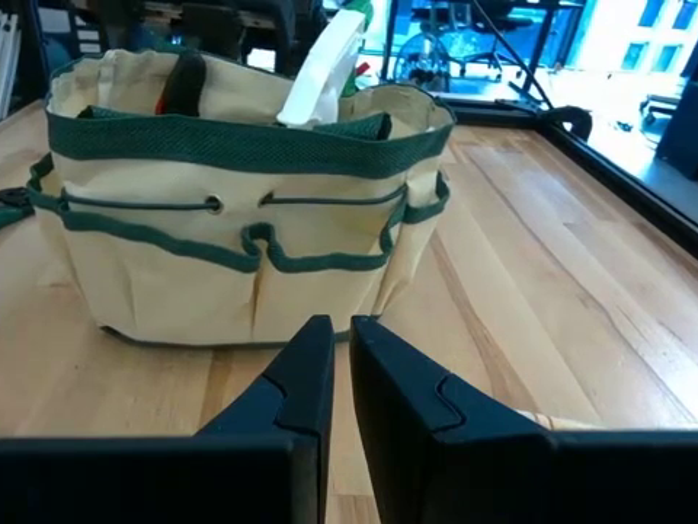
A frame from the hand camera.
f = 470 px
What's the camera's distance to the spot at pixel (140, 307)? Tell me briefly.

Approximately 23.8 cm.

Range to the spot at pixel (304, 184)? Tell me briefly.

Depth: 20.3 cm.

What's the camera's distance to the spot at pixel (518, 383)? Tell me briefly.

Roughly 28.6 cm from the viewpoint.

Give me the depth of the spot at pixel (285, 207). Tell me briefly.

About 20.7 cm.

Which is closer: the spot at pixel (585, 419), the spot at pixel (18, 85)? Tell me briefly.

Pretty sure it's the spot at pixel (585, 419).

